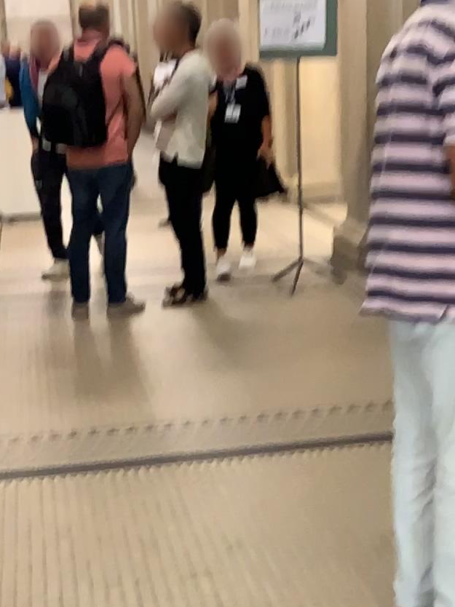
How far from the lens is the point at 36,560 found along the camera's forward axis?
3.57m

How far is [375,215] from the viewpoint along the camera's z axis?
2723 millimetres

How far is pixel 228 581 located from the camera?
3.35 metres

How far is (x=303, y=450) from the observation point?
4.42 metres

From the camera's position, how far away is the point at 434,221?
8.65ft

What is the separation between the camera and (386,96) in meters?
2.69

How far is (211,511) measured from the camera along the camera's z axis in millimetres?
3877
